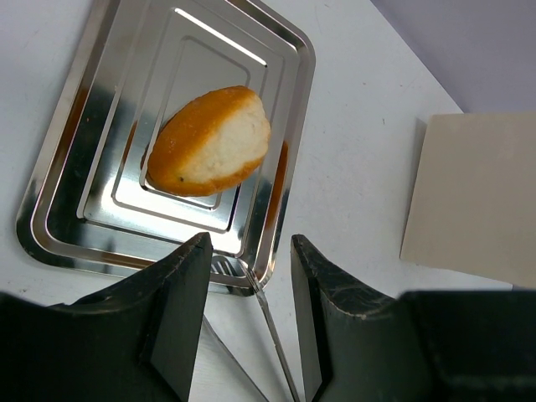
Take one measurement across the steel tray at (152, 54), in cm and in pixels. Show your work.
Physical size ≈ 26.5 cm
Edge pixels: (54, 112), (295, 161)
Size in pixels = √((295 - 54)² + (161 - 112)²) = 246 px
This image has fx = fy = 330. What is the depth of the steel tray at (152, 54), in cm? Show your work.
Distance from the camera = focal length × physical size / size in pixels = 330 × 26.5 / 246 = 35.5 cm
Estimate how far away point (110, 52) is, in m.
0.317
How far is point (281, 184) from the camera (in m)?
0.414
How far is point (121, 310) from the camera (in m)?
0.064
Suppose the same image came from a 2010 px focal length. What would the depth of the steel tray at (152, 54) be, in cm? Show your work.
Distance from the camera = focal length × physical size / size in pixels = 2010 × 26.5 / 246 = 216.5 cm
